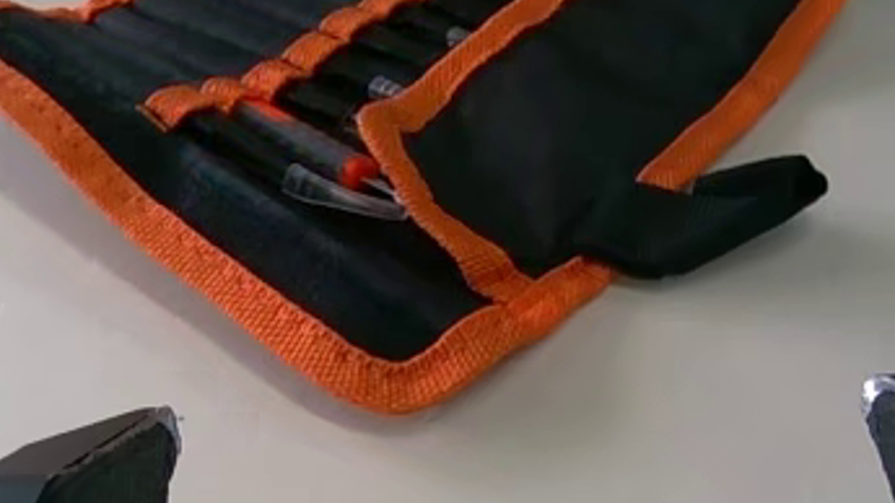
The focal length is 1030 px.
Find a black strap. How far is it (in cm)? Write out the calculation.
Location: (647, 232)
Edges: (576, 243), (814, 201)
Span in pixels = sqrt((814 - 576)^2 + (243 - 201)^2) = 242 px
Physical span: about 5.1 cm
Distance = focal length * physical span / span in pixels = 1030 * 5.1 / 242 = 21.7 cm
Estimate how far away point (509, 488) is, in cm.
16.2
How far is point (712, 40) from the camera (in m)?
0.251
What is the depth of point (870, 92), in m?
0.248
